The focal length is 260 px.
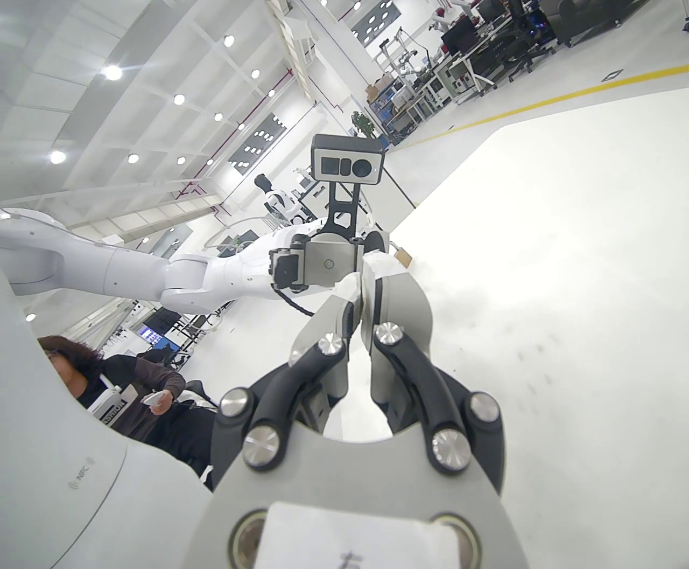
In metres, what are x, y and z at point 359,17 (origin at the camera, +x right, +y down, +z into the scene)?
(0.241, -5.185, 5.043)

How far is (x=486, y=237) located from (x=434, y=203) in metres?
0.26

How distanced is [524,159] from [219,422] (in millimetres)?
551

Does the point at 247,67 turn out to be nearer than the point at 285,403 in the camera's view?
No

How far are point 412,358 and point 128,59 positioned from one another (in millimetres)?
4709

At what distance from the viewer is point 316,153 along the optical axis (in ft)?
0.78

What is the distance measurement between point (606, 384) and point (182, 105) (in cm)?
605.2

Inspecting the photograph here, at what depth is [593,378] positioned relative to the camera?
16.6 cm

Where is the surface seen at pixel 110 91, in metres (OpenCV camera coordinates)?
(-3.079, -2.280, 2.985)

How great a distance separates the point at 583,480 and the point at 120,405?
4.233 feet

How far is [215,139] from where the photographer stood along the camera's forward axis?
5.91m

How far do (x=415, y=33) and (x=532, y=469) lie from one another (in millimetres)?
6906

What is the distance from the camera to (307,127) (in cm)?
596.2

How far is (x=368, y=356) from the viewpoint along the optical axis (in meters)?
0.38

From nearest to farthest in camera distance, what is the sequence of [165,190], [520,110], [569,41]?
[520,110] < [569,41] < [165,190]

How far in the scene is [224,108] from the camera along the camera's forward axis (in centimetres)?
538.0

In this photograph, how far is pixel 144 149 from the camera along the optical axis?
4.45 metres

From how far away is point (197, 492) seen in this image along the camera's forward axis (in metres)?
0.39

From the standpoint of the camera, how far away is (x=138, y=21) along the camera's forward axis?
8.479 ft

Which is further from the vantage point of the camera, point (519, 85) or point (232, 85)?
point (232, 85)

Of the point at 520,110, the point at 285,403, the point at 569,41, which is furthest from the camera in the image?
the point at 569,41

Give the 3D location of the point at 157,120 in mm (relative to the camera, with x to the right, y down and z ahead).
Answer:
(-3280, -2544, 4179)

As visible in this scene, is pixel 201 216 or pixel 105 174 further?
pixel 201 216
